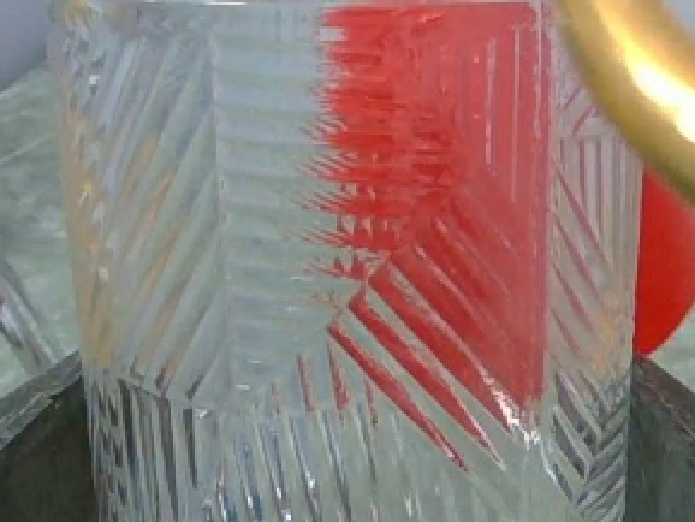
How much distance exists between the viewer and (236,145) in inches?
3.84

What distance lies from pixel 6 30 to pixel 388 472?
0.863 metres

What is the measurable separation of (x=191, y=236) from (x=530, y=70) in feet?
0.118

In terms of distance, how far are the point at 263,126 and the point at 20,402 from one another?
0.049 metres

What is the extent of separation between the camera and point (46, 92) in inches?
32.57

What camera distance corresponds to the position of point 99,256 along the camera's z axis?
11.0 cm

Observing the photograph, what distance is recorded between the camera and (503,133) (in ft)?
0.321

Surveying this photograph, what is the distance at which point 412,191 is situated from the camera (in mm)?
97

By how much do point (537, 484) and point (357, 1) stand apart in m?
0.053

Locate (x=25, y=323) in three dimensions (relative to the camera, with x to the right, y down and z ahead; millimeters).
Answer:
(-124, 24, 411)

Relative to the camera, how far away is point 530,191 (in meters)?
0.100

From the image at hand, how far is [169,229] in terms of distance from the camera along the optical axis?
103mm

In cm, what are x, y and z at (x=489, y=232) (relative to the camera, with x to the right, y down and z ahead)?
(1.4, -0.3, 10.0)

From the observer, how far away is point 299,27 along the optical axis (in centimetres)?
9.3

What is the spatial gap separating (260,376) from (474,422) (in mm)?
22

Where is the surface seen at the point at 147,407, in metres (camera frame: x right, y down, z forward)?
(-0.021, 0.015, 0.110)

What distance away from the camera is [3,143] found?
0.785 metres
